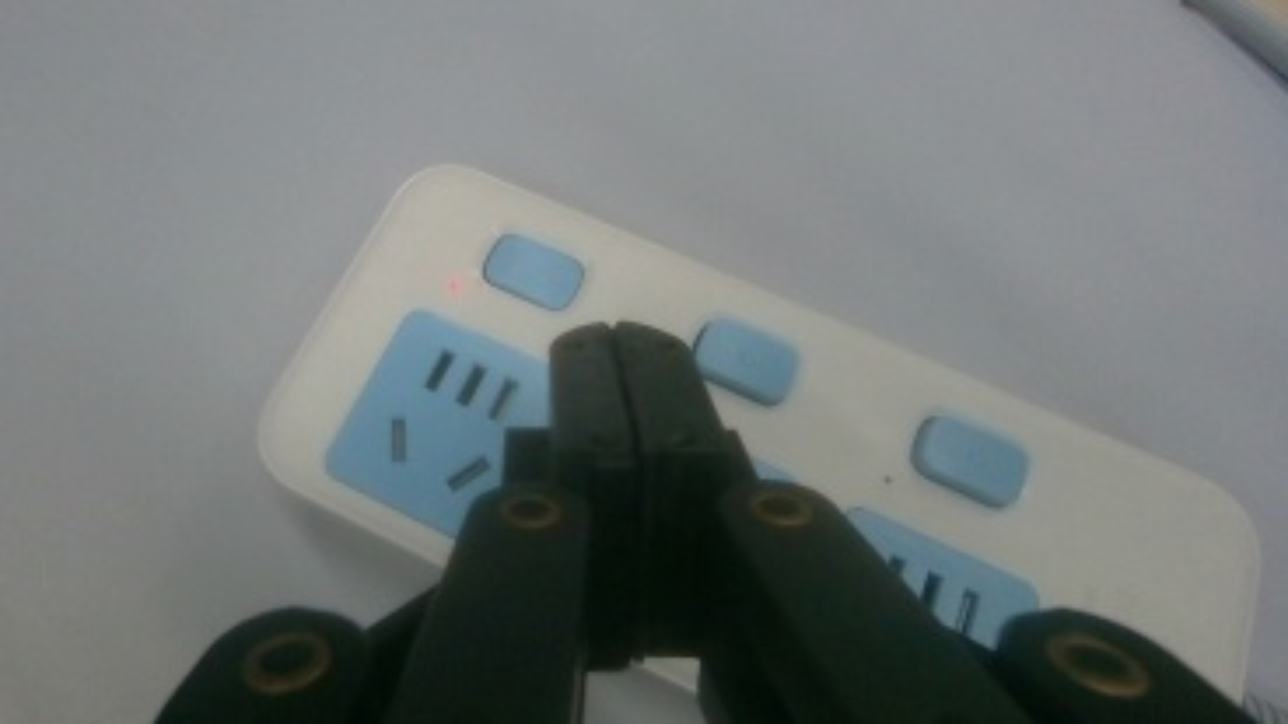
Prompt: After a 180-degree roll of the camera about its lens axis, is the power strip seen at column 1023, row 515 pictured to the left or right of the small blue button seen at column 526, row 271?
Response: Left

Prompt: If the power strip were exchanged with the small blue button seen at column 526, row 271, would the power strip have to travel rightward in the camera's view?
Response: No

